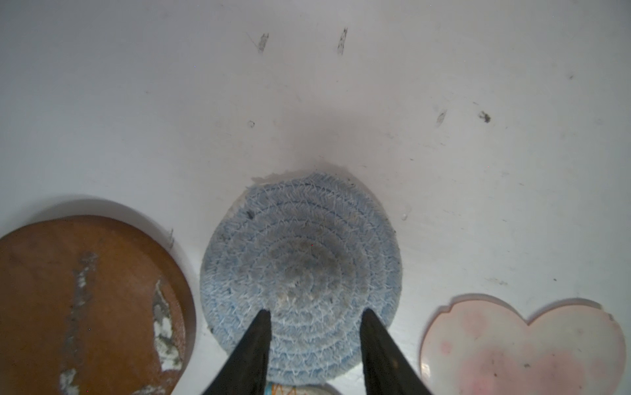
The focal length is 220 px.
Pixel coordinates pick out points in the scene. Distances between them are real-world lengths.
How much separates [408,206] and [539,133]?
0.079 m

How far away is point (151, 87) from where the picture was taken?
0.111 m

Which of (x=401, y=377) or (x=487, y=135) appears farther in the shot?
(x=487, y=135)

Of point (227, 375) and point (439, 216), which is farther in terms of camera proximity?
point (439, 216)

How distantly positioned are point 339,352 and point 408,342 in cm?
4.0

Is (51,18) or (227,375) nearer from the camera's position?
(227,375)

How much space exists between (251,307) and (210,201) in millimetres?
58

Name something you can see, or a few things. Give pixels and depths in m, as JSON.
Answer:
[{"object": "grey-blue woven coaster", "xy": [300, 267], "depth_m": 0.121}]

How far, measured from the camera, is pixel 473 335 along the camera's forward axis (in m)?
0.126

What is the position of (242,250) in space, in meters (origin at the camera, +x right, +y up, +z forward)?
(-0.039, -0.029, 0.119)

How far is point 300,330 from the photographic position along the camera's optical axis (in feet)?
0.407

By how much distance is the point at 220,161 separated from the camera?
4.53 inches

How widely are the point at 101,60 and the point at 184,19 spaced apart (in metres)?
0.045

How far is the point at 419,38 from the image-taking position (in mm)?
113

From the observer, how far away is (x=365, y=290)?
12.3 centimetres

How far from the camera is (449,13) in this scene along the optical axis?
111 mm

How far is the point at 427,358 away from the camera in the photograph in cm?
12.7

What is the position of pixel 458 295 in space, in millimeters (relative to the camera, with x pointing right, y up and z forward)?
(82, -54, 125)
